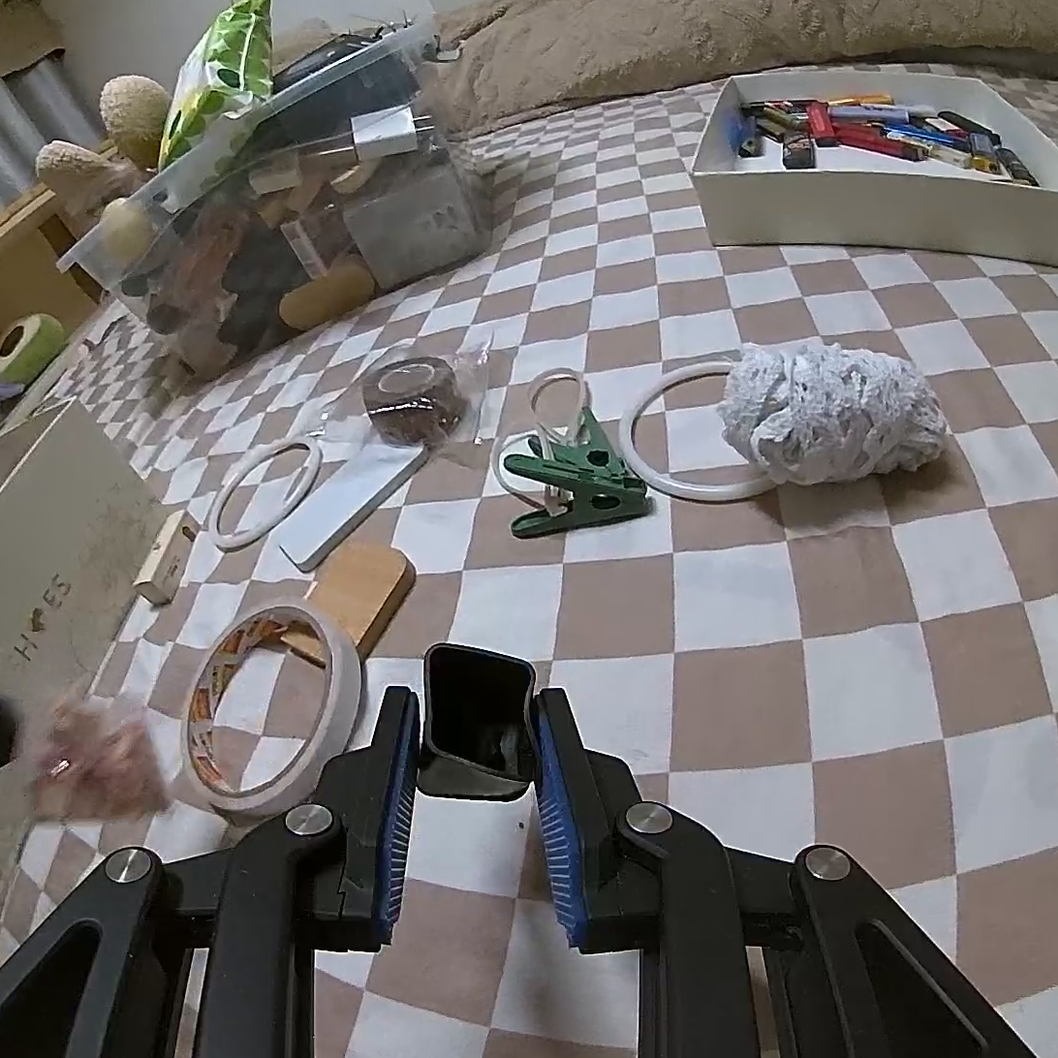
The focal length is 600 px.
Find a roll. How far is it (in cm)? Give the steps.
Pixel: (413, 400)
Edge pixels: (372, 422), (457, 384)
Span in the image = sqrt((457 - 372)**2 + (422 - 384)**2) = 93 px
Real span ~ 4.5 cm
Depth = focal length * real span / span in the image = 600 * 4.5 / 93 = 29.0 cm
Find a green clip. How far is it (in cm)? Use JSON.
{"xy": [596, 479], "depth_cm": 20.8}
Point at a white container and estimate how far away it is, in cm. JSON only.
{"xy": [855, 199], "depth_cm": 23.8}
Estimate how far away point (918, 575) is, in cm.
14.9
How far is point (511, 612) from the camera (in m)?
0.207
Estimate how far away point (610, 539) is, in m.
0.209
